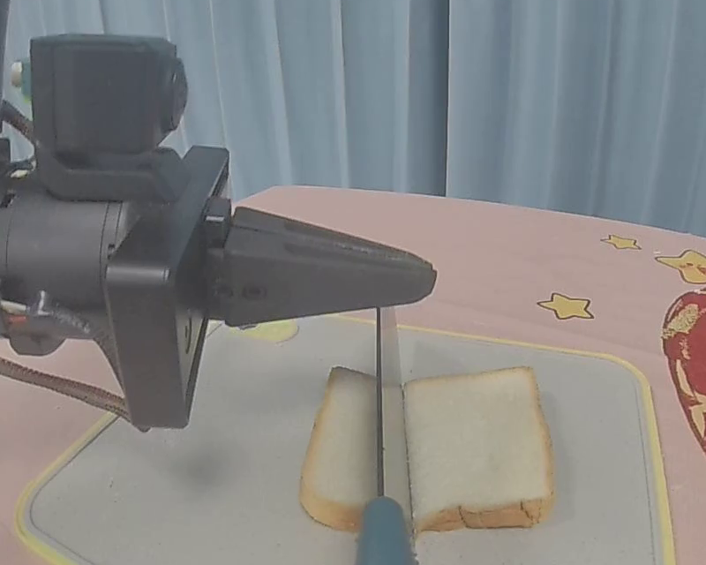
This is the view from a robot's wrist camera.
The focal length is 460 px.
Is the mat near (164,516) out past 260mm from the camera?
no
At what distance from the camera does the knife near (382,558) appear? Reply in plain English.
Roughly 77mm.
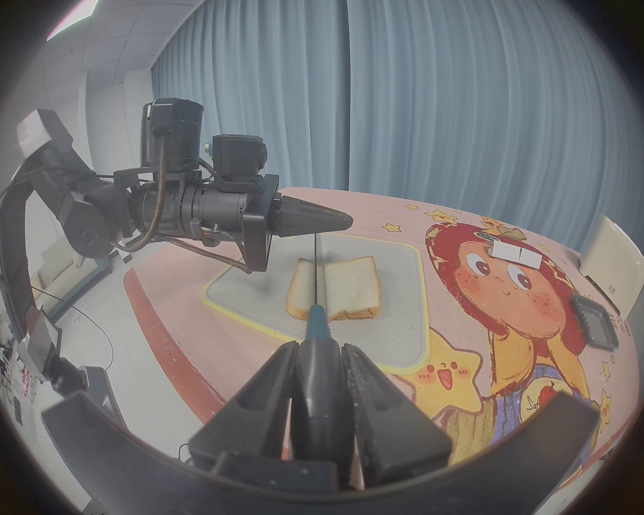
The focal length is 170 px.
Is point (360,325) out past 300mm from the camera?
no
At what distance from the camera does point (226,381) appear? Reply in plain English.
Roughly 108mm.
